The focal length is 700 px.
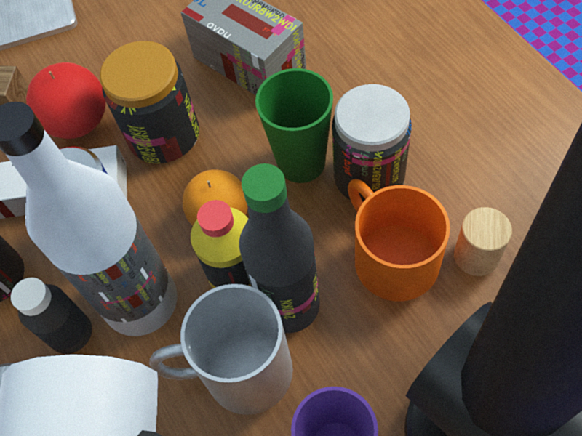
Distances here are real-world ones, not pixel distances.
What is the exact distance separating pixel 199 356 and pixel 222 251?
3.71 inches

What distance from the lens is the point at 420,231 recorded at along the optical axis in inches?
27.57

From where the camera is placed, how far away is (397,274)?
61.7 cm

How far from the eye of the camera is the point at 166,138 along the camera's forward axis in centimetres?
72.8

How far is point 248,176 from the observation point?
1.577 feet

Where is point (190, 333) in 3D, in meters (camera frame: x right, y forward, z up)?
(-0.083, 0.575, -0.096)

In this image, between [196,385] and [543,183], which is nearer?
[196,385]

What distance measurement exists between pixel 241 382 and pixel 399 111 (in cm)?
28.3

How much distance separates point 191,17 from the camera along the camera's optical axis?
76.7cm

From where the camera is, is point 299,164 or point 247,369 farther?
point 299,164

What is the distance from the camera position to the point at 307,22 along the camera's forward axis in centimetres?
85.3

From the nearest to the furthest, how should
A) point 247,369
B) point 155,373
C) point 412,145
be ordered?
point 155,373
point 247,369
point 412,145

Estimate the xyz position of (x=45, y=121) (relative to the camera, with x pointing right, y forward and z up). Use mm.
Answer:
(-262, 744, 103)

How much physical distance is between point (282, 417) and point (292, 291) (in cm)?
13.0

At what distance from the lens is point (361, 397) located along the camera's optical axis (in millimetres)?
554

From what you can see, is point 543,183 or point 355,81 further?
point 355,81

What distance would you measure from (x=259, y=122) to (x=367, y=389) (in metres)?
0.323

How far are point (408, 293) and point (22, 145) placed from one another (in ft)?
1.238

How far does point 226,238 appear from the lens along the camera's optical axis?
0.607 metres

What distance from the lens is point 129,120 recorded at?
696 mm

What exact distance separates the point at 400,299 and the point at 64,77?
42.0 centimetres

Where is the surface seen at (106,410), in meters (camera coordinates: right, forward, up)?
(-0.120, 0.454, -0.126)

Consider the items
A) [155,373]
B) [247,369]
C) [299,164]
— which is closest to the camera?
[155,373]
